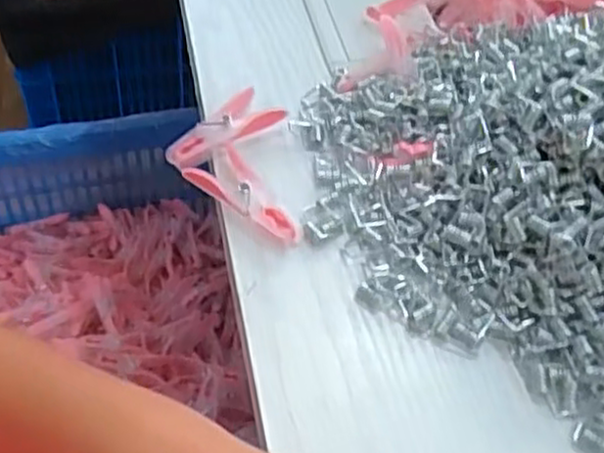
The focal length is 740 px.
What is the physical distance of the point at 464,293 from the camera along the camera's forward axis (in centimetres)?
40.0

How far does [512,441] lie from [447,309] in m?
0.071

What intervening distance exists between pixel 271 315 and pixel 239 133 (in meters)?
0.128

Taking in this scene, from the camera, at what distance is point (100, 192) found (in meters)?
1.008

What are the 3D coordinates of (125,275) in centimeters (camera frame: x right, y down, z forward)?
(-22.6, 6.2, 93.2)

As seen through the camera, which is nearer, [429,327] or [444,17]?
[429,327]

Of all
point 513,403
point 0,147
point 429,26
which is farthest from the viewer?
point 0,147

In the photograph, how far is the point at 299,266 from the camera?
41.3 centimetres

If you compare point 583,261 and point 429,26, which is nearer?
point 583,261

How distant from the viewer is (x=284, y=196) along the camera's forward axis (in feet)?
1.433

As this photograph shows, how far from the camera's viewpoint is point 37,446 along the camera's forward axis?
27.4cm

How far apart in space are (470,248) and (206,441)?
0.190m

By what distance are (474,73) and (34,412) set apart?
33.2 cm

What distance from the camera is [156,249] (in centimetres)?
95.5

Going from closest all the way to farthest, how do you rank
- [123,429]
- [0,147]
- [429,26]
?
[123,429], [429,26], [0,147]

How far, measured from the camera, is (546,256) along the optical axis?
388 millimetres

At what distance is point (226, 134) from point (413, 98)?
122mm

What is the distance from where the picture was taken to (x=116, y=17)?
44.51 inches

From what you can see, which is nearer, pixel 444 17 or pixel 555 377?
pixel 555 377

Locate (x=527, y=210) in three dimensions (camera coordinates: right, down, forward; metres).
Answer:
(0.118, -0.009, 0.401)

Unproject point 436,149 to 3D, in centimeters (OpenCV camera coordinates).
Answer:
(7.8, -4.5, 43.7)

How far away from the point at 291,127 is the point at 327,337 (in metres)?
0.148

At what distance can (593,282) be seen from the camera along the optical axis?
384mm
